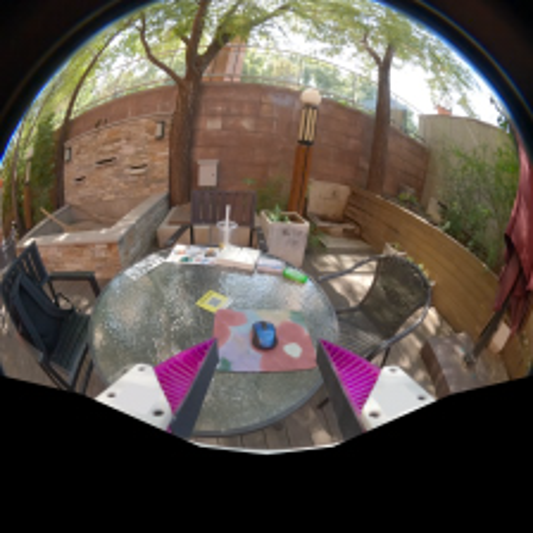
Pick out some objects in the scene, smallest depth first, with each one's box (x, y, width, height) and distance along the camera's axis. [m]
colorful mouse pad: [214, 309, 102, 62], 0.489 m
blue computer mouse: [252, 321, 26, 29], 0.491 m
yellow card: [195, 290, 38, 22], 0.617 m
green object: [283, 266, 24, 17], 0.773 m
open book: [214, 245, 48, 26], 0.813 m
open book: [167, 245, 52, 21], 0.829 m
clear plastic cup: [217, 221, 21, 26], 0.861 m
black metal chair: [319, 255, 112, 111], 1.070 m
black metal chair: [164, 190, 102, 62], 1.442 m
lamp post: [288, 88, 33, 126], 1.781 m
white planter: [259, 212, 50, 54], 2.087 m

